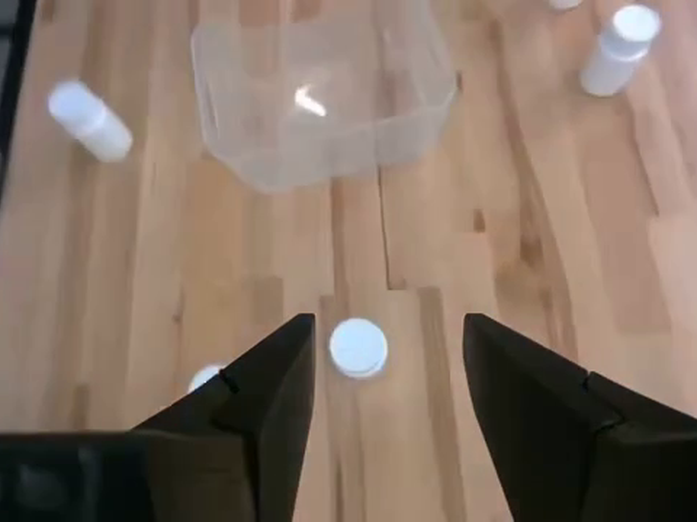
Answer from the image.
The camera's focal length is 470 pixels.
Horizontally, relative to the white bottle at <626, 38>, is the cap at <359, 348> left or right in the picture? Left.
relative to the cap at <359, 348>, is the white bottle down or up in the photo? Up.
